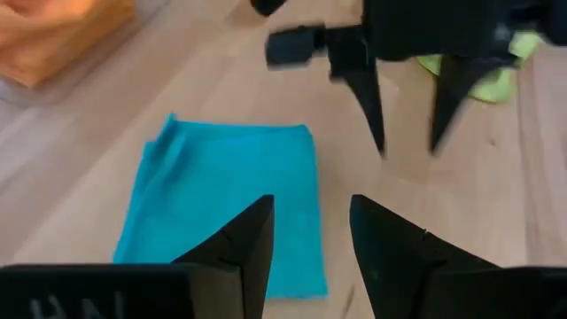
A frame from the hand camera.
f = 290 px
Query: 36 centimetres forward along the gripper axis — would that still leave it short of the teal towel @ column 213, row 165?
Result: no
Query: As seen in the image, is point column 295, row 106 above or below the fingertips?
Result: above
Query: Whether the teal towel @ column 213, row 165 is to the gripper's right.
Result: no
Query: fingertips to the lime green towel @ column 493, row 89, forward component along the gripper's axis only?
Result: approximately 25.3 centimetres
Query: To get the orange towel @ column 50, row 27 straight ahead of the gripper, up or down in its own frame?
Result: up
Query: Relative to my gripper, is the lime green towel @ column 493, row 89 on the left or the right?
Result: right
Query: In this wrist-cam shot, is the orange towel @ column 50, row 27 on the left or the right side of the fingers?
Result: left
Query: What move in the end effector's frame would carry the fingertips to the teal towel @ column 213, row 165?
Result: left 7.6 centimetres; down 3.6 centimetres; forward 14.7 centimetres
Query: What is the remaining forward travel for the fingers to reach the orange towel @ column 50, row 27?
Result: approximately 18.5 centimetres
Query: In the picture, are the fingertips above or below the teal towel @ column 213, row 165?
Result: below
